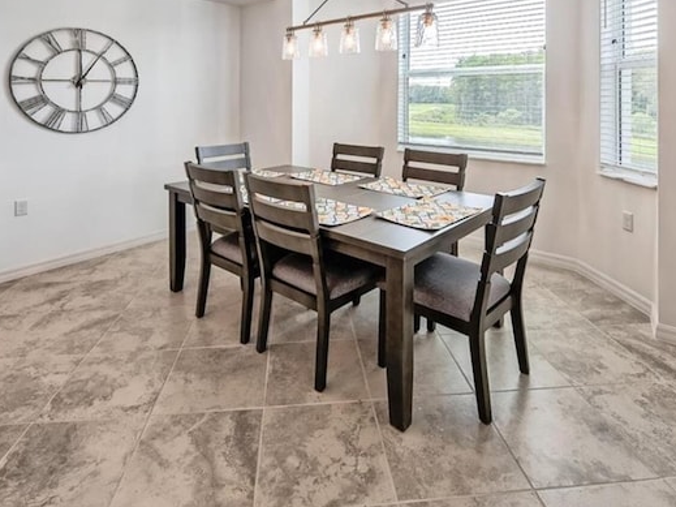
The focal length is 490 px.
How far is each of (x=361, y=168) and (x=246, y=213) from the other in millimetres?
1275

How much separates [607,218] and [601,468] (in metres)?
2.30

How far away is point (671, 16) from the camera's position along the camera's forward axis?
243 centimetres

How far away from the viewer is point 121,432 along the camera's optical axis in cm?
187

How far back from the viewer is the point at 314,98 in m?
4.83

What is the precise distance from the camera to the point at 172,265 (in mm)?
3322

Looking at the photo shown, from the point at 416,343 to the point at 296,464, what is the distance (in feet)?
3.68

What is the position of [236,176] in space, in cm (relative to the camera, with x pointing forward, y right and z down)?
(239, -49, -37)

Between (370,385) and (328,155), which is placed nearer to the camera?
(370,385)

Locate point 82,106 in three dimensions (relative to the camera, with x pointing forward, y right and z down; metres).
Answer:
(3.89, -2.02, -1.16)

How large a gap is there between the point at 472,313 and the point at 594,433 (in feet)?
2.11

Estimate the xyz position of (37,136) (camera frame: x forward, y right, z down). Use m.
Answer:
(3.67, -2.25, -0.87)

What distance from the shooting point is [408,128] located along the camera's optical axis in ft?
15.4

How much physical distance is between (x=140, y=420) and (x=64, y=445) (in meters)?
0.27

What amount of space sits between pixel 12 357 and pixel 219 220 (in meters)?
1.24

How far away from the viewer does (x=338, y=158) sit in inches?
147

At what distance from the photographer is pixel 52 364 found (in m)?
2.39

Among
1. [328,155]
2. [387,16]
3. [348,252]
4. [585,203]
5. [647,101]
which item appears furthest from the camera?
[328,155]

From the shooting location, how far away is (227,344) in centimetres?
260

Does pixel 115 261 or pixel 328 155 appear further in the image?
pixel 328 155

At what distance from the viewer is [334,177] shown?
3210 millimetres

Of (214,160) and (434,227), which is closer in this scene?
(434,227)

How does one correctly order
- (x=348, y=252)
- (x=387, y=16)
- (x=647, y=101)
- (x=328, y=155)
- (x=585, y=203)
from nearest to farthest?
1. (x=348, y=252)
2. (x=387, y=16)
3. (x=647, y=101)
4. (x=585, y=203)
5. (x=328, y=155)
